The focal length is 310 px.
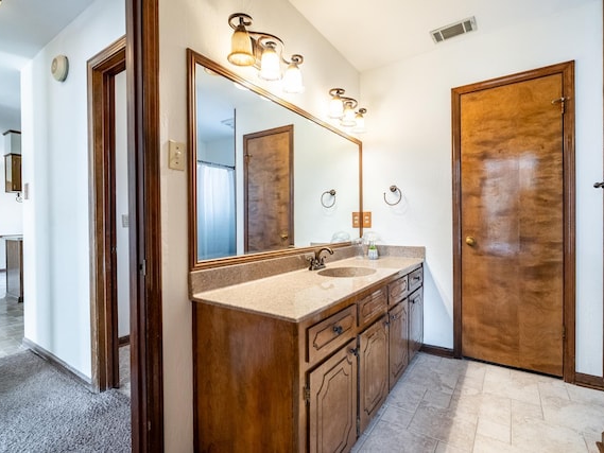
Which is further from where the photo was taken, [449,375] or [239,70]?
[449,375]

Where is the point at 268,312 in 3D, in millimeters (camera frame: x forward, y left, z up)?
(1100, 118, -303)

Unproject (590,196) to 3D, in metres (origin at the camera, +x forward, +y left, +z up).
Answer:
(1.93, -1.86, 0.19)

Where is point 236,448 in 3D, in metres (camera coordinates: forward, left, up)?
(1.23, 0.26, -0.88)

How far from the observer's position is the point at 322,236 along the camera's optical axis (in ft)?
7.84

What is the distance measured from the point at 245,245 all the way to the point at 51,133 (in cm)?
187

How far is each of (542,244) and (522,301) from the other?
431mm

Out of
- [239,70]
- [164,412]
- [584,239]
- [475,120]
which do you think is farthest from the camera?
[475,120]

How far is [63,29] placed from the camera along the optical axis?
2218mm

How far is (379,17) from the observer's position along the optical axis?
210 cm

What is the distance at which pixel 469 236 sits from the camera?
235 cm

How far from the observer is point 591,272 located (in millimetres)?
1937

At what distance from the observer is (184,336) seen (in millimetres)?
1345

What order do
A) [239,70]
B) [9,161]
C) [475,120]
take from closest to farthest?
[239,70] < [475,120] < [9,161]

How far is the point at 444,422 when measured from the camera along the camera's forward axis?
5.39 ft

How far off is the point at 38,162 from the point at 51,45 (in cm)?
88

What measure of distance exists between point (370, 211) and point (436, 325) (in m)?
1.10

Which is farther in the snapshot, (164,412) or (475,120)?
(475,120)

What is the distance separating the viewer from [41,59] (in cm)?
249

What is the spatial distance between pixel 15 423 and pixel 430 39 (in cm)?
361

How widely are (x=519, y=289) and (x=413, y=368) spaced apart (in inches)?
37.7

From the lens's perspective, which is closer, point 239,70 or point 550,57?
point 239,70

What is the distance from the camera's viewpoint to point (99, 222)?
6.50ft
